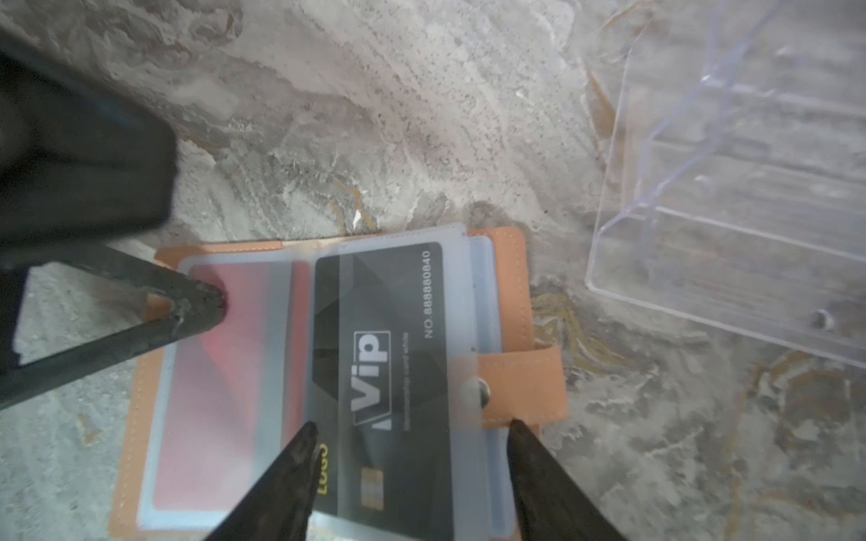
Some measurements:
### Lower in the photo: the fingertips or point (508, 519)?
point (508, 519)

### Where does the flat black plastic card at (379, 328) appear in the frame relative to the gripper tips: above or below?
above

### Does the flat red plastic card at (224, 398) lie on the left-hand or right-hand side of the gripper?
left

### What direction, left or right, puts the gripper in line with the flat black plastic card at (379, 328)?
left

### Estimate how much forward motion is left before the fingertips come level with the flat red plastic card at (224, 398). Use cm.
2.0

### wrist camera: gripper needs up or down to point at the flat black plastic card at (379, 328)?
up

